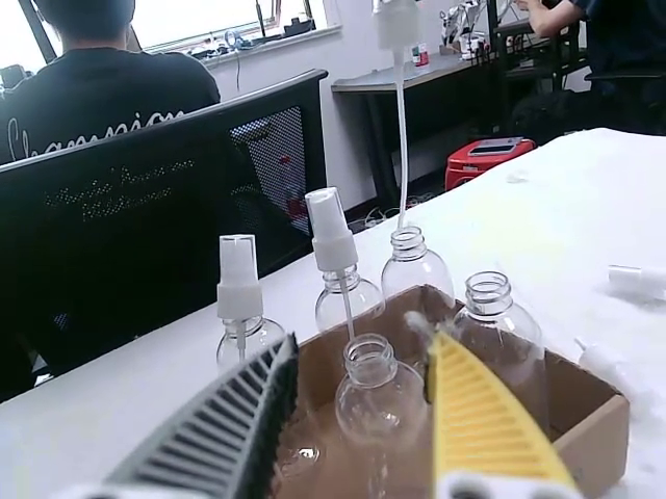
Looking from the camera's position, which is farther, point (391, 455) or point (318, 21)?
point (318, 21)

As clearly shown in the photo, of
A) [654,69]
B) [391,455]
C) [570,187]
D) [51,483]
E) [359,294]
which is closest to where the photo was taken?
[391,455]

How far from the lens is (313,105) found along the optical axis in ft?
2.17

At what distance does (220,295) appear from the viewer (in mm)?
245

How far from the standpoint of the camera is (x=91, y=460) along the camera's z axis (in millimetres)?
357

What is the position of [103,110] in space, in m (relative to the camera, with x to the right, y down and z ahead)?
(-0.396, -0.240, 0.808)

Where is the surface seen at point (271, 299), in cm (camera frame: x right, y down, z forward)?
(-6.8, 5.3, 50.5)

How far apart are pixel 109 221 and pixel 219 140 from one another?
0.17 metres

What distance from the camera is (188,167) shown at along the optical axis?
1.966 feet

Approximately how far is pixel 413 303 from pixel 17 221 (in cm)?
47.8

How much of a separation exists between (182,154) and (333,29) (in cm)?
250.0

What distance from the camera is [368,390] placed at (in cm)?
19.5

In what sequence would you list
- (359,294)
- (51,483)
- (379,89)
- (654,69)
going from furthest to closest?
(379,89) → (654,69) → (51,483) → (359,294)

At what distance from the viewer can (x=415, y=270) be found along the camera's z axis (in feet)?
0.91

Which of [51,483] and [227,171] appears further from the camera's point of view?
[227,171]

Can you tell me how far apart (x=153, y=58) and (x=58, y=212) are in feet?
1.44

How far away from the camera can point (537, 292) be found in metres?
0.39

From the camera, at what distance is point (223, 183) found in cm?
64.5

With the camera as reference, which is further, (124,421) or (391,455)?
(124,421)

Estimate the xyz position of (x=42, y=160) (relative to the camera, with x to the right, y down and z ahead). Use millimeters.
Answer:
(-307, -95, 495)

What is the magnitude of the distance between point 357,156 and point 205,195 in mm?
2295

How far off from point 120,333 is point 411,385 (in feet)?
1.91

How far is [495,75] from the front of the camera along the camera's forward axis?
2.31m
